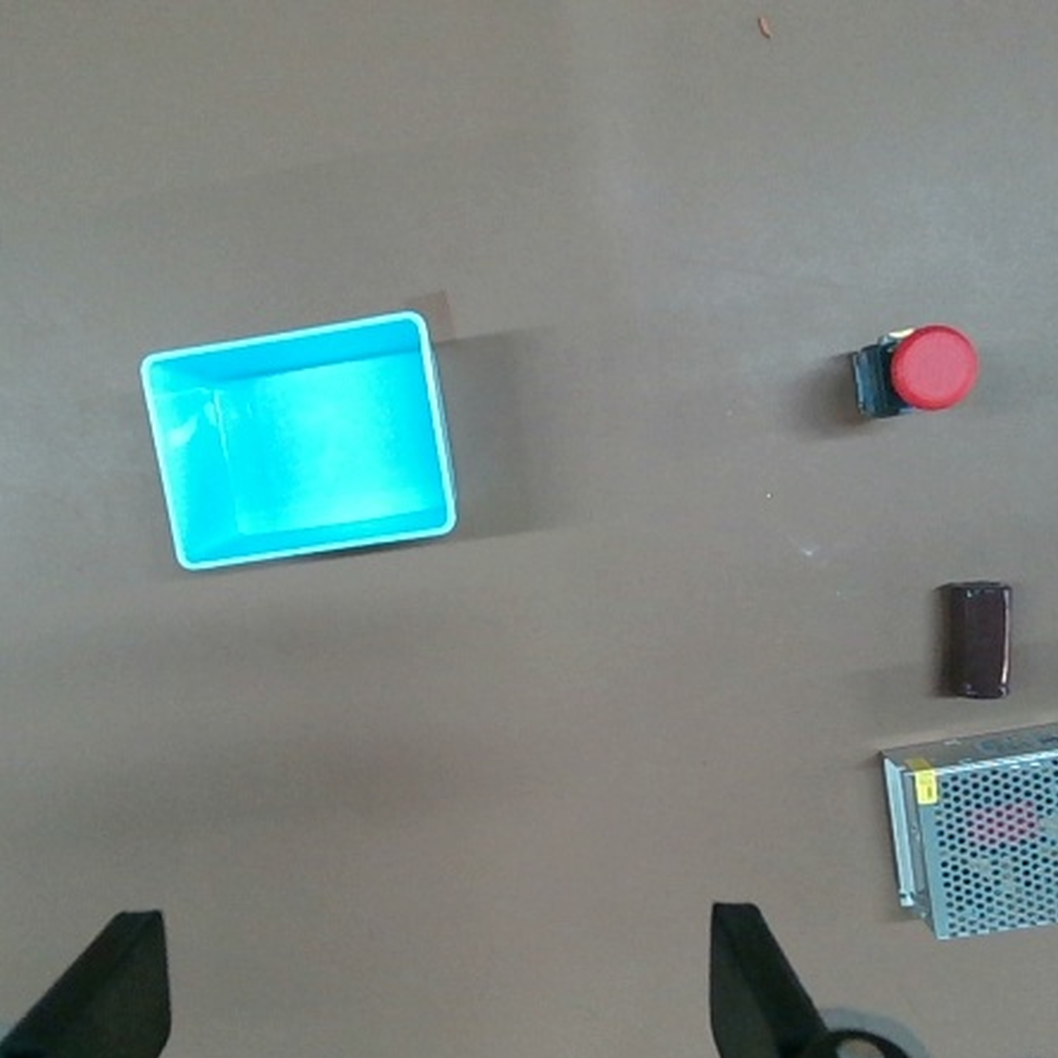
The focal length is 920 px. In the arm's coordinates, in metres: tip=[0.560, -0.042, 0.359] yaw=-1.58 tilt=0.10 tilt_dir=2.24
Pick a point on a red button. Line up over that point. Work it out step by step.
Red button: at (935, 362)
Where the gripper would land: (535, 591)
Offset right in the image ≈ 0.191 m
Offset up in the image ≈ 0.118 m
Image right, in the arm's axes = (cos(yaw), sin(yaw)) = (cos(-1.58), sin(-1.58)) = (-0.009, -1.000)
Image up, in the arm's axes = (-sin(yaw), cos(yaw)) = (1.000, -0.009)
Move = offset right * image right + offset up * image up = 0.191 * (-0.009, -1.000) + 0.118 * (1.000, -0.009) = (0.116, -0.192) m
Target = tip + move = (0.560, -0.042) + (0.116, -0.192) = (0.676, -0.234) m
Distance to move = sqrt(0.116^2 + (-0.192)^2) = 0.224 m
Lined up to begin with (within 0.02 m)? 0.224 >= 0.02, so no
